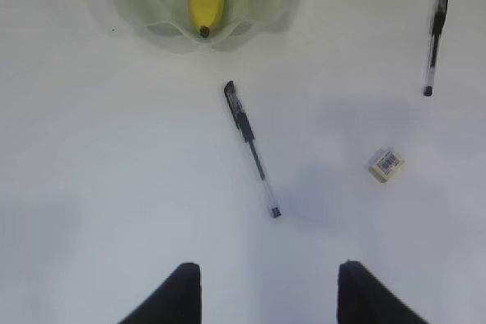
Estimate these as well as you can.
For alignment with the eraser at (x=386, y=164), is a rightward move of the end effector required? Yes
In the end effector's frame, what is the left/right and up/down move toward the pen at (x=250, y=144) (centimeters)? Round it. The alignment correction needed for the pen at (x=250, y=144) in gripper coordinates is 2 cm left and 4 cm down.
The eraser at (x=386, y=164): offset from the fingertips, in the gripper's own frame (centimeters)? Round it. Move the gripper 12 cm right, 6 cm down and 30 cm forward.
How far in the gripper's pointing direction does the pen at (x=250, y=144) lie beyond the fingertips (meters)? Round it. It's 0.30 m.
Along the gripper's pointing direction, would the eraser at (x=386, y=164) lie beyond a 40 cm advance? No
